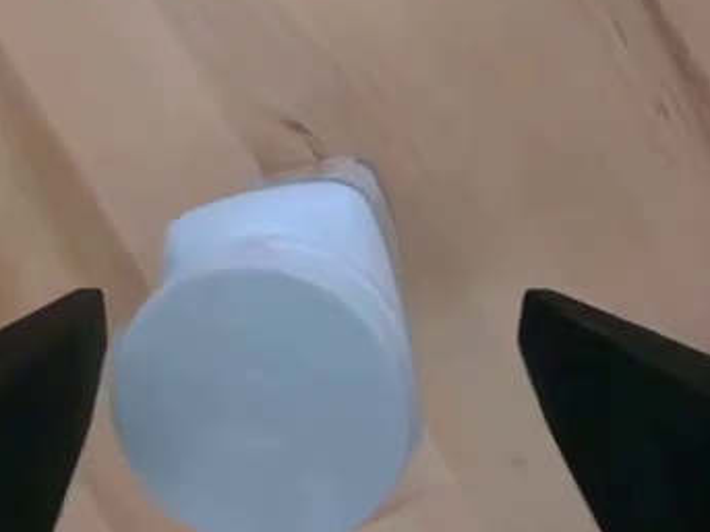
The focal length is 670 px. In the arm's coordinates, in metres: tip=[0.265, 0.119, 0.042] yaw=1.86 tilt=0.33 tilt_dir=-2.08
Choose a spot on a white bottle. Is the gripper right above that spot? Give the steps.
White bottle: pixel (268, 365)
Spot straight below the gripper: (322, 313)
Gap right in the image ~ -0.004 m
Gap up in the image ~ 0.001 m
Image right, in the arm's axes = (cos(yaw), sin(yaw)) = (cos(1.86), sin(1.86)) = (-0.285, 0.958)
Image up, in the arm's axes = (-sin(yaw), cos(yaw)) = (-0.958, -0.285)
Move = gap right * image right + gap up * image up = -0.004 * (-0.285, 0.958) + 0.001 * (-0.958, -0.285) = (0.000, -0.004) m
Target = tip + move = (0.265, 0.119) + (0.000, -0.004) = (0.265, 0.115) m
Length of the move = sqrt(0.000**2 + (-0.004)**2) = 0.004 m
Lined up (within 0.02 m)? 0.004 < 0.02, so yes
